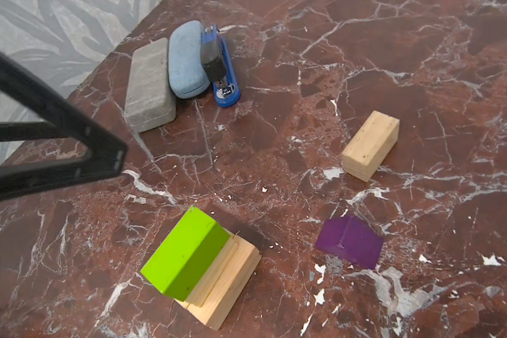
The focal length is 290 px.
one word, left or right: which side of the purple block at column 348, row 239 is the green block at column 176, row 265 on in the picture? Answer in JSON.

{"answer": "left"}

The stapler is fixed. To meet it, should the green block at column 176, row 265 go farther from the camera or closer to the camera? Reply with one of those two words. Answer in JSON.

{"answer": "farther"}

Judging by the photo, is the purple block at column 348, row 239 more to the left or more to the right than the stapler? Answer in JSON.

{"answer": "right"}

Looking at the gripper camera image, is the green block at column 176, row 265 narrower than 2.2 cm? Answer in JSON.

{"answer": false}

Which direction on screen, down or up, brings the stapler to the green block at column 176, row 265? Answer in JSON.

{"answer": "down"}

